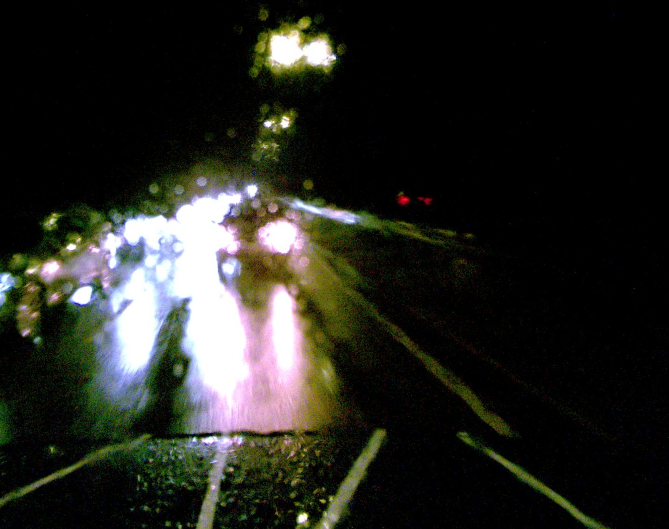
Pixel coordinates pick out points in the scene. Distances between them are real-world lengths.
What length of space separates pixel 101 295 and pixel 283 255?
3.64 metres

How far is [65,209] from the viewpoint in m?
29.4

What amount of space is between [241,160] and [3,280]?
5.01 metres

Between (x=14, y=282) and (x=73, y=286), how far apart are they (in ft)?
4.86

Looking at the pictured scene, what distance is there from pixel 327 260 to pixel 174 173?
6983 centimetres

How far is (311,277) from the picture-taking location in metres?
9.11

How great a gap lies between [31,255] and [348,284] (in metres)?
5.14

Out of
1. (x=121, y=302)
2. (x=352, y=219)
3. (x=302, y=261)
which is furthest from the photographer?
(x=352, y=219)

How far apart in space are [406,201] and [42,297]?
2771 centimetres

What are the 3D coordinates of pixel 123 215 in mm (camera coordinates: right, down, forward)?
(-6512, -1422, 13380)

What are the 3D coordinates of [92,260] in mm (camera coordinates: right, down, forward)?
(-3738, 0, 6644)

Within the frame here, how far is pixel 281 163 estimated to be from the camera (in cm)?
5702

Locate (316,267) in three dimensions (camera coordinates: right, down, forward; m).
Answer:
(-0.38, 0.08, 10.13)

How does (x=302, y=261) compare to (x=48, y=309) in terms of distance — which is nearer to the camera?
(x=48, y=309)

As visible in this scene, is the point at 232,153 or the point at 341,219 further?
the point at 341,219

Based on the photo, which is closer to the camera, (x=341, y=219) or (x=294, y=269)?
(x=294, y=269)

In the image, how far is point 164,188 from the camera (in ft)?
205

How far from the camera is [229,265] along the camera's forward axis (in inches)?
351

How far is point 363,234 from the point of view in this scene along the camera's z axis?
1427 centimetres

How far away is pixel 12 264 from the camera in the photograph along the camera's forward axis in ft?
15.1

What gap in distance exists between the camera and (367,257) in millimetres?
11266

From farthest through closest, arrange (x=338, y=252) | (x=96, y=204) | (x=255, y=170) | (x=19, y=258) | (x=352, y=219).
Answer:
1. (x=96, y=204)
2. (x=352, y=219)
3. (x=338, y=252)
4. (x=255, y=170)
5. (x=19, y=258)

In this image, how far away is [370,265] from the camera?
10.2 m
